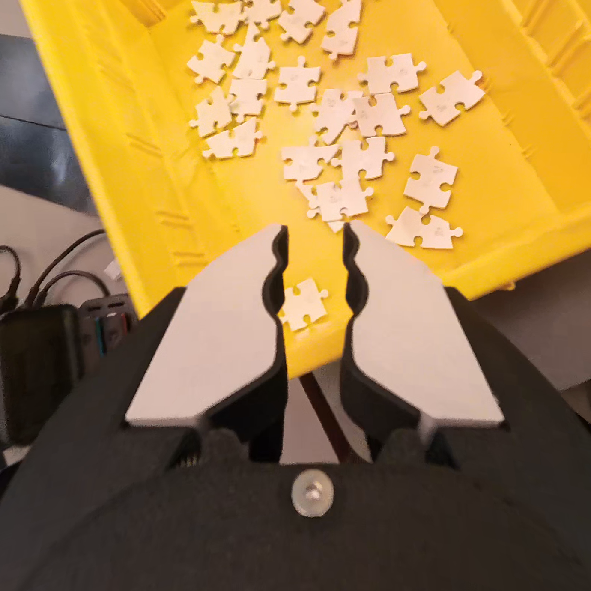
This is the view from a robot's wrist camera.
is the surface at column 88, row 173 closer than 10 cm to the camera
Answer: no
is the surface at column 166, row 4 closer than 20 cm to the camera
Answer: no
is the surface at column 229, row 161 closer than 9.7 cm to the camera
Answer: no
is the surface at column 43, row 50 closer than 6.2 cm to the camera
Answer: no
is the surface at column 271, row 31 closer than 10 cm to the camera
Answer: no
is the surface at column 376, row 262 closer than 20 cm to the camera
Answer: yes
